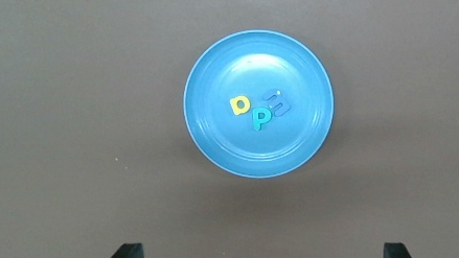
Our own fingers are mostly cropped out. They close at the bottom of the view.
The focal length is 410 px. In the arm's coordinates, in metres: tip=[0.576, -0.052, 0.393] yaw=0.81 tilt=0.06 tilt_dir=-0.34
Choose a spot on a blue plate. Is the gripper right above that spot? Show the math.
Blue plate: at (258, 99)
Going straight down, the gripper lands at: (276, 105)
Error right in the image ~ -0.024 m
Error up in the image ~ 0.008 m
Image right, in the arm's axes = (cos(yaw), sin(yaw)) = (cos(0.81), sin(0.81)) = (0.689, 0.724)
Image up, in the arm's axes = (-sin(yaw), cos(yaw)) = (-0.724, 0.689)
Move = error right * image right + error up * image up = -0.024 * (0.689, 0.724) + 0.008 * (-0.724, 0.689) = (-0.022, -0.012) m
Goal = tip + move = (0.576, -0.052) + (-0.022, -0.012) = (0.554, -0.064) m
Distance to move = sqrt((-0.022)**2 + (-0.012)**2) = 0.025 m
Lined up (within 0.02 m)? 0.025 >= 0.02, so no
